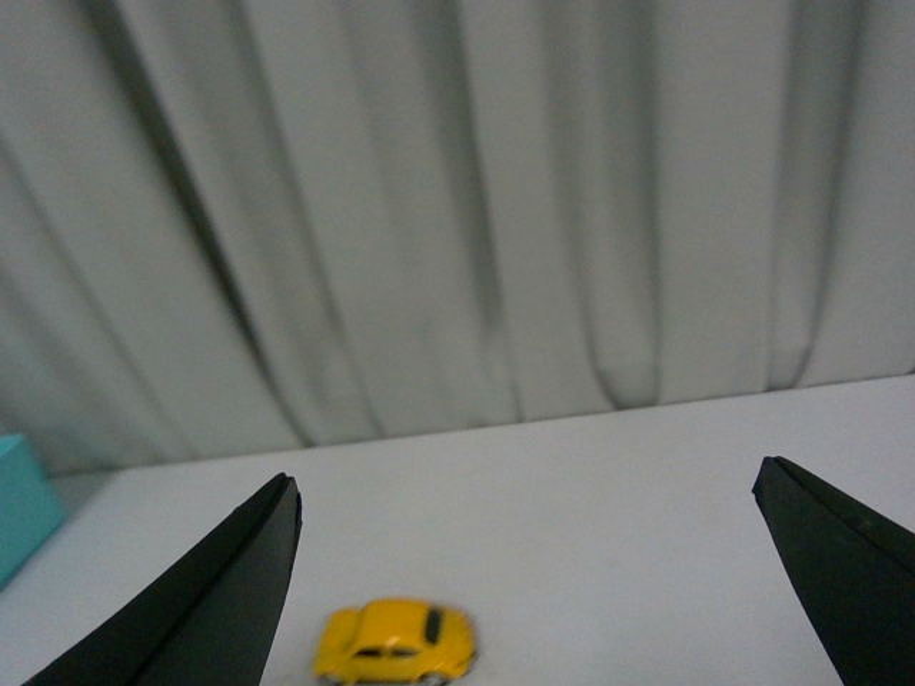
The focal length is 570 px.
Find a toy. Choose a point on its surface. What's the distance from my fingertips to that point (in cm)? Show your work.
Where the fingertips would meet: pixel (502, 477), depth ≈ 10.0 cm
Toy: pixel (396, 640), depth ≈ 35.5 cm
Ahead = object depth − fingertip depth = 35.5 − 10.0 = 25.5 cm
Right of the fingertips ≈ -4.6 cm
Down from the fingertips ≈ 16.0 cm
Straight-line distance = √(ahead² + right² + down²) = √(25.5² + (-4.6)² + 16.0²) = 30.5 cm
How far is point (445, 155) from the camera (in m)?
0.419
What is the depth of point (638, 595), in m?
0.382
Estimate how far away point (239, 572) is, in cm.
8.1
